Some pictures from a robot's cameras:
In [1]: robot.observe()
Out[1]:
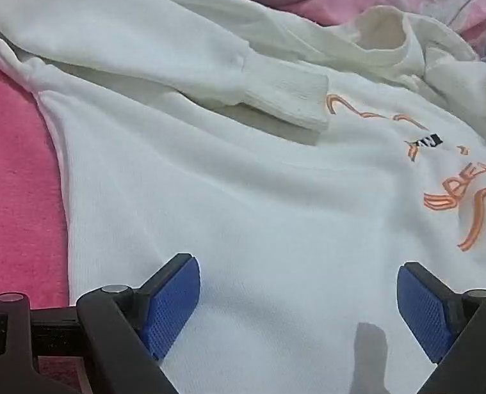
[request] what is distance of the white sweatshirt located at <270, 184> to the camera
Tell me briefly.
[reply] About 8.2 inches.
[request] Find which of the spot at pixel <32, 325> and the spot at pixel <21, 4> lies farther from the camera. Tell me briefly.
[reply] The farther one is the spot at pixel <21, 4>.
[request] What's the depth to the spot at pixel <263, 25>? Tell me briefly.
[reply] That's 13.8 inches.
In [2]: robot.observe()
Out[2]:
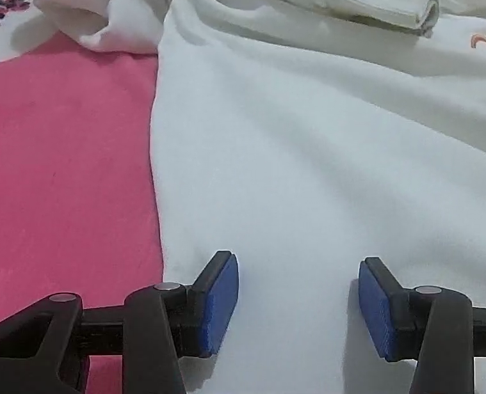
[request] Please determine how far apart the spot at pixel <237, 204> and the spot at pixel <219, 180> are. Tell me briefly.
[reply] Approximately 0.6 inches.
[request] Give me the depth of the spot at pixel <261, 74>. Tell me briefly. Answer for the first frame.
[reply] Depth: 10.5 inches.
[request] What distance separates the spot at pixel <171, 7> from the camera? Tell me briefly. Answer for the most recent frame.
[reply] Roughly 10.4 inches from the viewpoint.
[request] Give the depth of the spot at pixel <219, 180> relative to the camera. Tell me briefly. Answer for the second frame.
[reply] About 7.5 inches from the camera.
